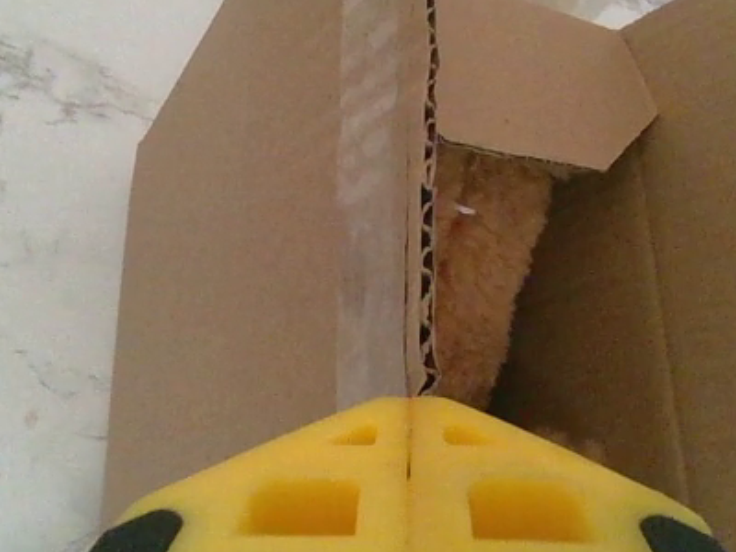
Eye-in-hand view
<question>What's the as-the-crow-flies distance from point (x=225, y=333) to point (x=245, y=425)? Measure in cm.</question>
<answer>About 2.9 cm.</answer>
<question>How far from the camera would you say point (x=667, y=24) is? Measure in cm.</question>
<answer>About 22.6 cm.</answer>
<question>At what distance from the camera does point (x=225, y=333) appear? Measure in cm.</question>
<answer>About 17.8 cm.</answer>
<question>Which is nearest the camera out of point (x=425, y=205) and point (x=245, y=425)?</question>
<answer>Point (x=425, y=205).</answer>
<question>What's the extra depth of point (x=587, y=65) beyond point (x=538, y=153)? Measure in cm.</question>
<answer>About 3.1 cm.</answer>
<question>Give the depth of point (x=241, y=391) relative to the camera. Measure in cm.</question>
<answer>About 16.3 cm.</answer>
